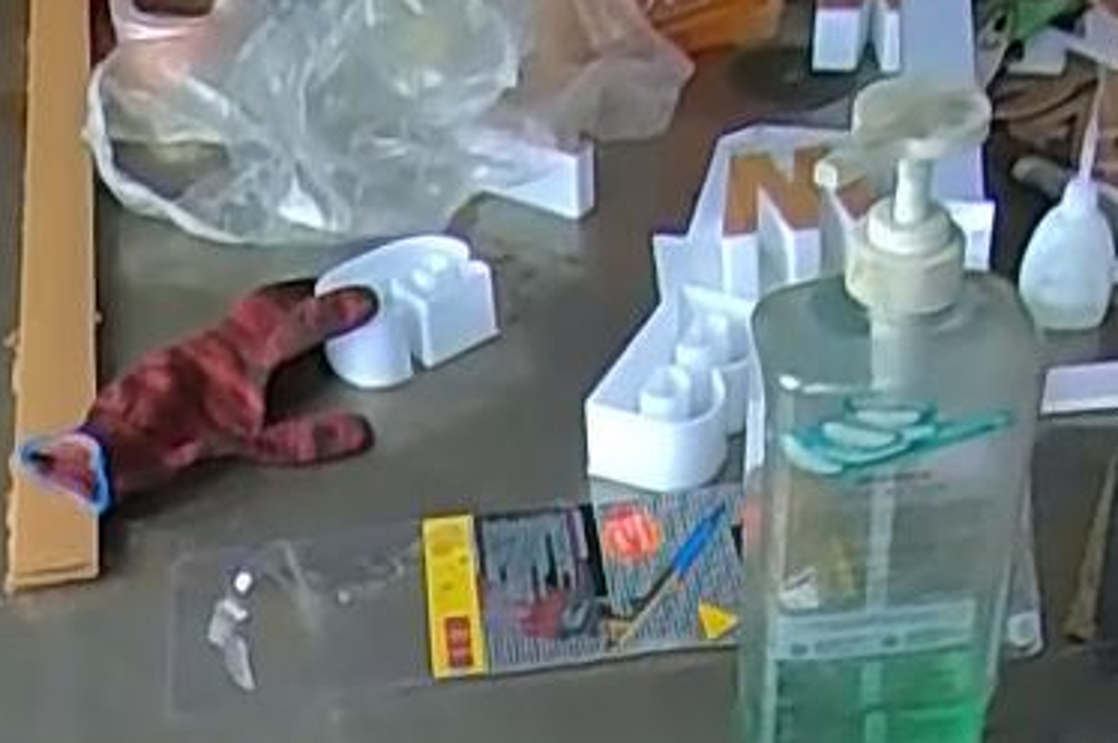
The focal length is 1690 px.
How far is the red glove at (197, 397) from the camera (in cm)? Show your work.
Edges: (18, 458), (376, 300)
True size ≈ 19.1 cm
Size in the image = √((376 − 18)² + (458 − 300)²) = 391 px
Depth = focal length × true size ÷ size in the image = 1690 × 19.1 ÷ 391 = 82.6 cm
